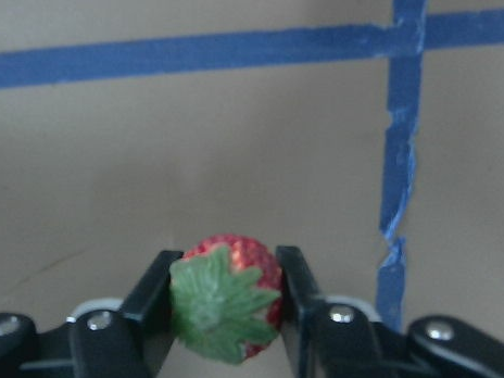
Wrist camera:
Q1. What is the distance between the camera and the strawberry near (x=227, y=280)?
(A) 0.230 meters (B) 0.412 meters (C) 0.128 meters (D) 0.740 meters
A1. C

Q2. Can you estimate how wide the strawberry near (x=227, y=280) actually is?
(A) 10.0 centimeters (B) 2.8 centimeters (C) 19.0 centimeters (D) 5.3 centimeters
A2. B

